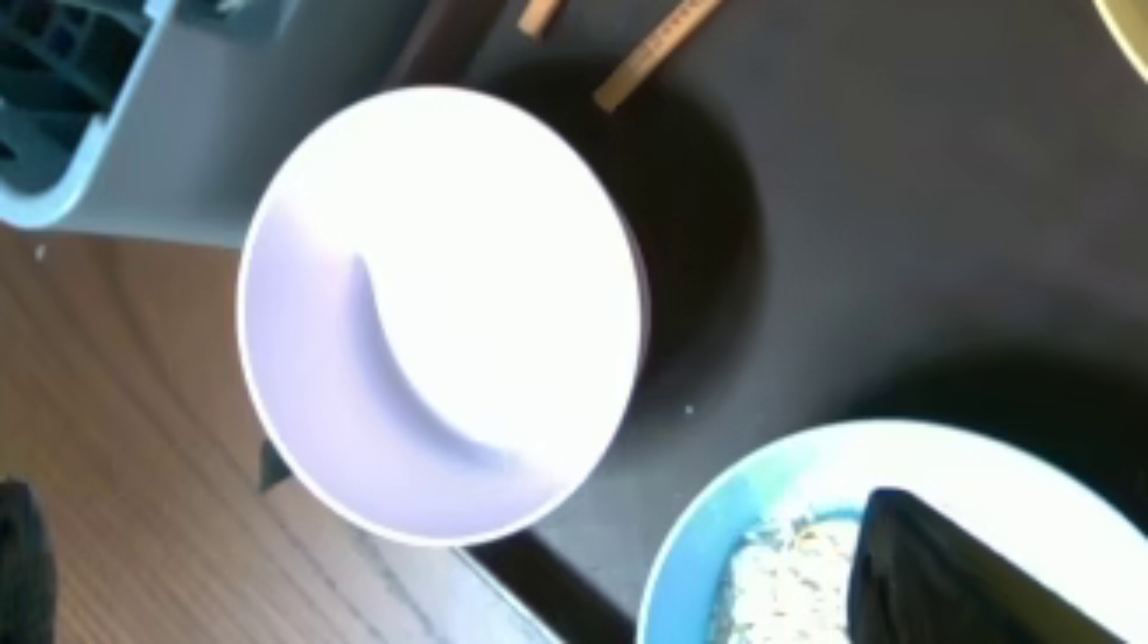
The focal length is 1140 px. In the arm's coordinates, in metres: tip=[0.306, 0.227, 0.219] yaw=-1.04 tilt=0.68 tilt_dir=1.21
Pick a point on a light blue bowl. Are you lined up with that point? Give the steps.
Light blue bowl: pixel (810, 474)
Going straight down, the gripper lands at: (837, 374)
Gap right in the image ≈ -0.004 m
Gap up in the image ≈ -0.023 m
Image right, in the arm's axes = (cos(yaw), sin(yaw)) = (cos(-1.04), sin(-1.04)) = (0.506, -0.862)
Image up, in the arm's axes = (-sin(yaw), cos(yaw)) = (0.862, 0.506)
Move = gap right × image right + gap up × image up = -0.004 × (0.506, -0.862) + (-0.023) × (0.862, 0.506) = (-0.022, -0.008) m
New position = tip + move = (0.306, 0.227) + (-0.022, -0.008) = (0.284, 0.219) m
Distance to move = √((-0.022)² + (-0.008)²) = 0.023 m
Lined up (within 0.02 m)? 0.023 ≥ 0.02, so no
